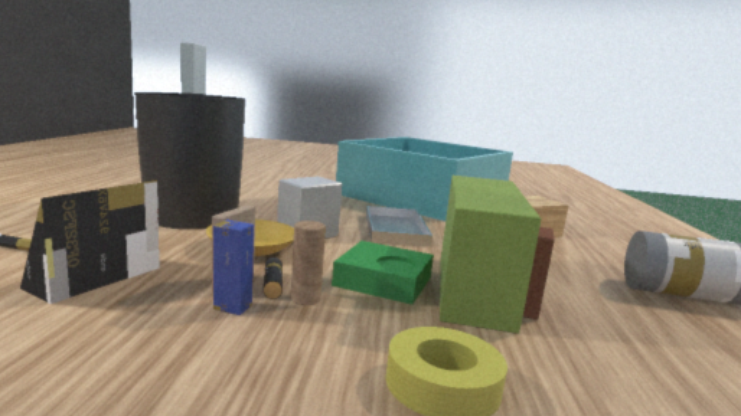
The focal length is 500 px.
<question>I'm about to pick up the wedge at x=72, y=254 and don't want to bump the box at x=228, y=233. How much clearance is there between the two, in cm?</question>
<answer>8 centimetres.</answer>
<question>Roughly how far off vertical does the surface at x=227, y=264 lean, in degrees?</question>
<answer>0°.</answer>
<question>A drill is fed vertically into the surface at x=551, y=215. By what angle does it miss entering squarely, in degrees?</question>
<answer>90°.</answer>
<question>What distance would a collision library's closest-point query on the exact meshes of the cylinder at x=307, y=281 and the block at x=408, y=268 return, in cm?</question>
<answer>2 centimetres.</answer>
